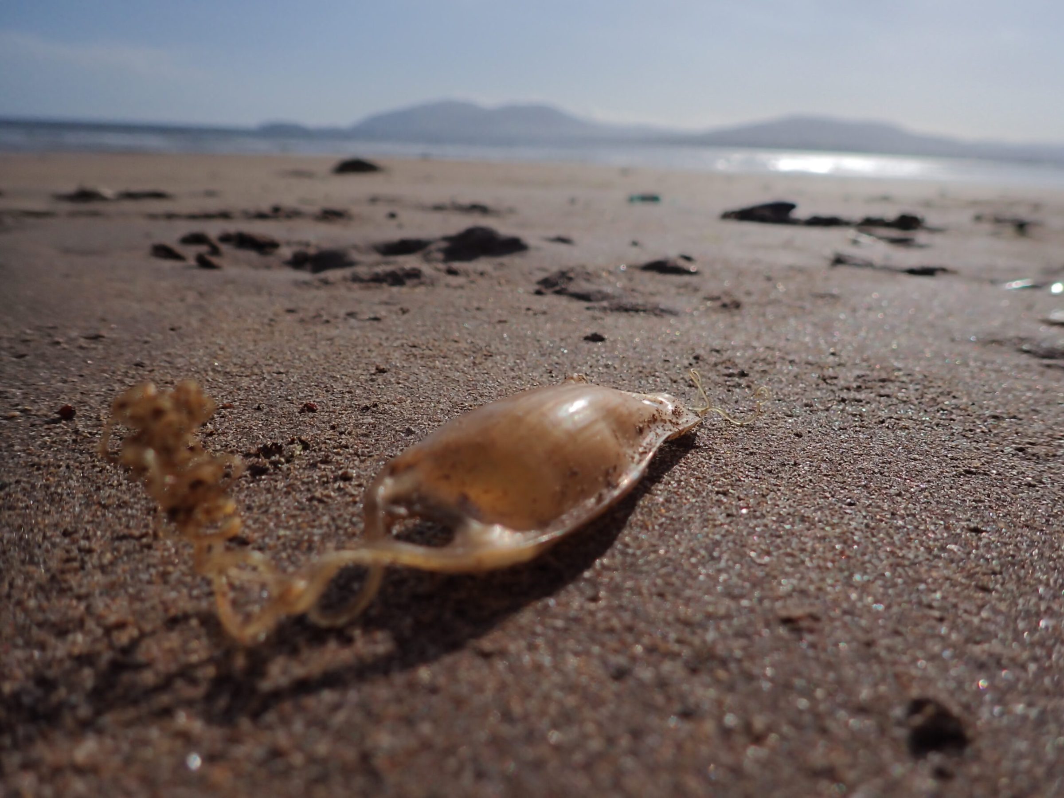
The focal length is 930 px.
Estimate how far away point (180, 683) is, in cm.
12.3
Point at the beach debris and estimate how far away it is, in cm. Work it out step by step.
Position in the image: (435, 478)
Edges: (164, 515), (760, 408)
Size in pixels = sqrt((760 - 164)^2 + (515 - 408)^2) = 606 px
Actual size: about 8.8 cm
Depth = focal length * actual size / size in pixels = 930 * 8.8 / 606 = 13.5 cm
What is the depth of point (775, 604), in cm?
13.8
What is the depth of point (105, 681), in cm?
12.3
